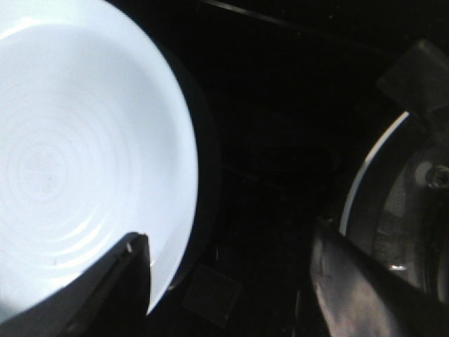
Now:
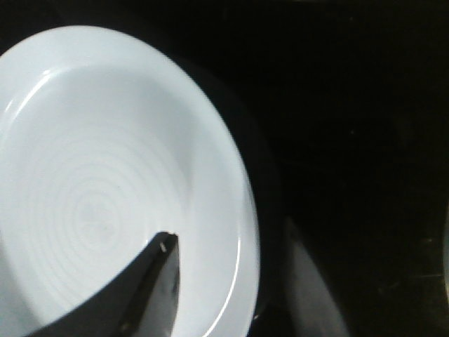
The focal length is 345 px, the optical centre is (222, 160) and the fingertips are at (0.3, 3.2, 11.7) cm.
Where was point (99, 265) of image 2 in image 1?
[34, 214]
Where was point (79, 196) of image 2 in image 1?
[26, 144]
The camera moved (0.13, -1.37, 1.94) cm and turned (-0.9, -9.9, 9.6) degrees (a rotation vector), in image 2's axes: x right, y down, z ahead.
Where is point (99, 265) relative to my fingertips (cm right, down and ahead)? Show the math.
In image 1: (34, 214)
Lens distortion: small
Corrected for the turn = (34, 214) rotated by (0.9, 9.9, -9.6) degrees = (115, 228)
Parallax in y = 228 - 265 = -37 px
Pixels from centre = 228 - 160 = 68 px
Depth = (focal length · move down - pixels from centre · move ahead) / parallax = (345 · (-1.37) - 68 · 1.94) / (-37) = (-472.65 - 131.92) / (-37) = -604.57 / (-37) = 16.3 cm
Right of the camera = (x - centre x) · depth / focal length = (99 - 222) · 16.3 / 345 = -5.8 cm
Down from the camera = (y - centre y) · depth / focal length = (265 - 160) · 16.3 / 345 = 5.0 cm
Offset = (right, down, depth) - fingertips = (-5.8, 5.0, 16.3) - (0.3, 3.2, 11.7) = (-6.1, 1.8, 4.6) cm
Between the fingers? no
